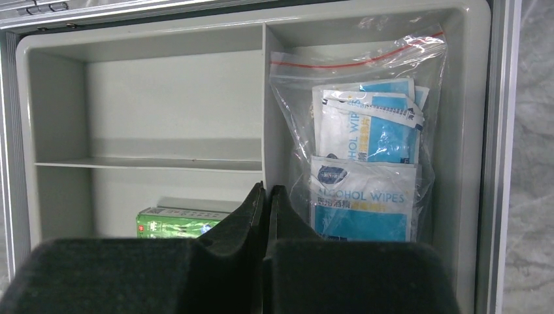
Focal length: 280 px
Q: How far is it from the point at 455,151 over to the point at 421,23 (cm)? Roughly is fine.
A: distance from the point at 455,151 to the point at 421,23 is roughly 6 centimetres
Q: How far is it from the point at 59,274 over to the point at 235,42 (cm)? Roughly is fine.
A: distance from the point at 59,274 to the point at 235,42 is roughly 14 centimetres
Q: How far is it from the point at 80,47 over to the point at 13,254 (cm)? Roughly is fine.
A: distance from the point at 80,47 to the point at 13,254 is roughly 12 centimetres
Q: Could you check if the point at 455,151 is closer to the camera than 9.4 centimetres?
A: Nope.
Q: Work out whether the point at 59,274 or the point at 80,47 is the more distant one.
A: Seen from the camera, of the point at 59,274 and the point at 80,47 the further one is the point at 80,47.
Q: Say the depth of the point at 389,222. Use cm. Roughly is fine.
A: The point at 389,222 sits 13 centimetres from the camera.
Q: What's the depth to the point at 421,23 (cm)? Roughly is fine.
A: The camera sees the point at 421,23 at a depth of 12 centimetres.
